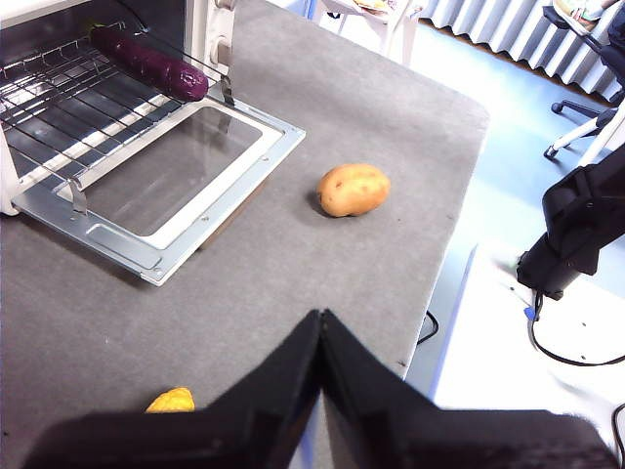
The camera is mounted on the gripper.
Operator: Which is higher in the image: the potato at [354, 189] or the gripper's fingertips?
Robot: The potato at [354, 189]
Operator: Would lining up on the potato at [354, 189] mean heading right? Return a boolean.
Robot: True
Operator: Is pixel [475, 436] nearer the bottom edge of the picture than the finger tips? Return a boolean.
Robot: True
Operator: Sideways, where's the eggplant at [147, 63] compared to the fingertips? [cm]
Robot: 18.1 cm to the left
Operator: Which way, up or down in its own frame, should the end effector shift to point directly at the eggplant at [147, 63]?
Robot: Up
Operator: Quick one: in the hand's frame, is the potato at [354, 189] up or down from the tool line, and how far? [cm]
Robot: 6.0 cm down
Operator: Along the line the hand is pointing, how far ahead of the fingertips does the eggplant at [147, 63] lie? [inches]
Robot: About 15.5 in
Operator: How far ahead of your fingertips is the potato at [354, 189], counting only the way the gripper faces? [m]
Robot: About 0.401 m
